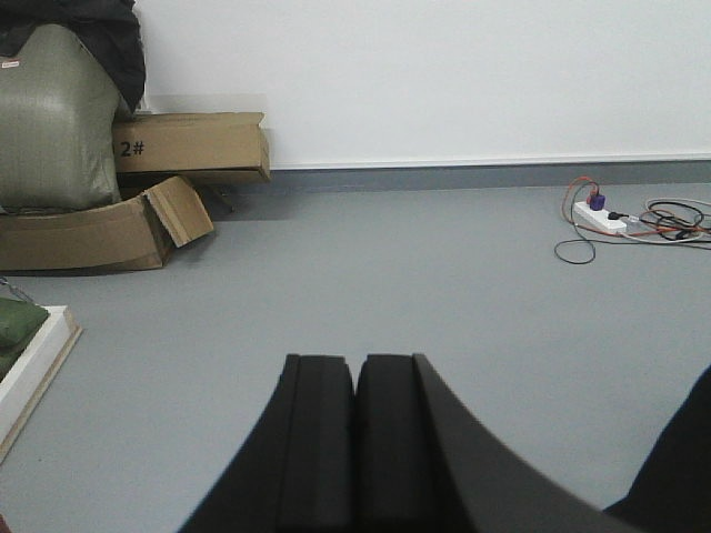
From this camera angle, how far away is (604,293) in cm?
165.7

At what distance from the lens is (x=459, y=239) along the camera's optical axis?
6.357 feet

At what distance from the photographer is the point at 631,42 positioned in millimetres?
1971

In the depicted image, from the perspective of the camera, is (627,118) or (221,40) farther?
(627,118)

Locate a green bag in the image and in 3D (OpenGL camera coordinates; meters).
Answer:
(50,123), at (-0.868, 0.356, -1.595)

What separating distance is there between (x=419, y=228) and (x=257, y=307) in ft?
2.27

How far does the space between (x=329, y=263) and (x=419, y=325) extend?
0.42 meters

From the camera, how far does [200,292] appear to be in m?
1.70

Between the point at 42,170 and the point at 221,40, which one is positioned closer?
the point at 42,170

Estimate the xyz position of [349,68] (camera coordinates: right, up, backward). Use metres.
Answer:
(-0.018, 0.652, -2.005)

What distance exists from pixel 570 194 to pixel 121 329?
66.61 inches

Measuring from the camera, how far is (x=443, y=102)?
208.5cm

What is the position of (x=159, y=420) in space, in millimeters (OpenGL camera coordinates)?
(-448, -398, -1280)

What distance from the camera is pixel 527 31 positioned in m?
1.94

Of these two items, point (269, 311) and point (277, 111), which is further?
point (277, 111)

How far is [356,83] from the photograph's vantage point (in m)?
2.04

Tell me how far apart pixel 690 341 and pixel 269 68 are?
1586 millimetres

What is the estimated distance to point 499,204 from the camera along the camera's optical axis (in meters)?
2.16
